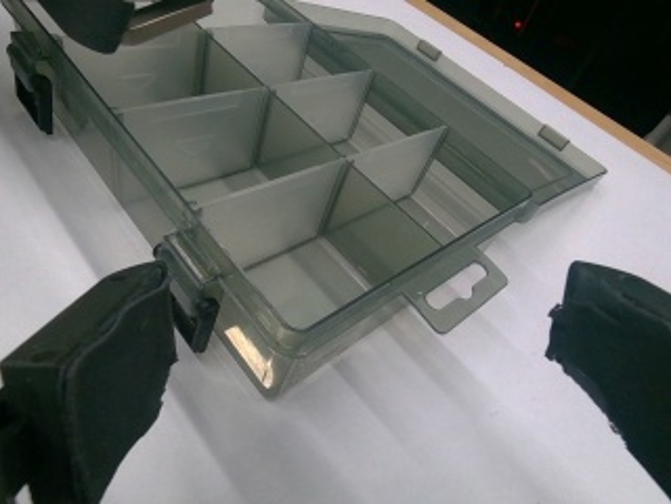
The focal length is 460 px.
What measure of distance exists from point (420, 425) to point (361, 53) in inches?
10.39

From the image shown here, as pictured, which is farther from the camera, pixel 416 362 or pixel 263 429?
pixel 416 362

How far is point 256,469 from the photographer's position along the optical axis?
127 mm

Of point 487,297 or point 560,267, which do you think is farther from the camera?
point 560,267

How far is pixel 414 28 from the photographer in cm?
40.4

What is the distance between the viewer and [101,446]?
63 mm

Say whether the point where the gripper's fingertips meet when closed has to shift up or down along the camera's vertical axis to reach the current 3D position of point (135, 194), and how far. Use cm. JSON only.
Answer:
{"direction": "up", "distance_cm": 2.6}

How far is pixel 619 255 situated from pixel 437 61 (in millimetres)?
193

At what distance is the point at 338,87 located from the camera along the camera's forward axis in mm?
212

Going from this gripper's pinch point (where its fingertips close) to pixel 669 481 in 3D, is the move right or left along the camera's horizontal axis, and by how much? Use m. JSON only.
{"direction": "right", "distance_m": 0.043}

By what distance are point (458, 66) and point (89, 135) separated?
270mm

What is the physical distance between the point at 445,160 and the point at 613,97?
1733 mm

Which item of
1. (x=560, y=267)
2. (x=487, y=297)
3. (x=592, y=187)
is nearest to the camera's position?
(x=487, y=297)

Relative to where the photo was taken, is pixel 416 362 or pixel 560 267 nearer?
pixel 416 362

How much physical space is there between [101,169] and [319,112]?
99 mm

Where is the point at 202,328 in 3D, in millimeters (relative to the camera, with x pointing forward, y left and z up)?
(131, 39, -22)

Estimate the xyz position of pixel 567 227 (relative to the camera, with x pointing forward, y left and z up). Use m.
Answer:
(0.258, -0.130, 0.014)

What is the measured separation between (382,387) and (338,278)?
47 mm

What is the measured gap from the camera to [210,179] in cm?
19.9

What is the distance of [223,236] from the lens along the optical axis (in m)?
0.15

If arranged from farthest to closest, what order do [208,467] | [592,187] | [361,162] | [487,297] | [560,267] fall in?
[592,187] > [560,267] > [361,162] > [487,297] > [208,467]

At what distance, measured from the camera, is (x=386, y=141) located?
23.4 cm

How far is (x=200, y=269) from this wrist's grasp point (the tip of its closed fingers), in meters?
0.04

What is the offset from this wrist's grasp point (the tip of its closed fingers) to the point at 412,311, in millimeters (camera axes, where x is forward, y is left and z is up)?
(71, -24, -17)

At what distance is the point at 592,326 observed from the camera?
8.0 cm

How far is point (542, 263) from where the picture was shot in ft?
0.75

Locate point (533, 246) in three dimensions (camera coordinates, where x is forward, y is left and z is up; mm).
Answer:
(236, -102, 3)
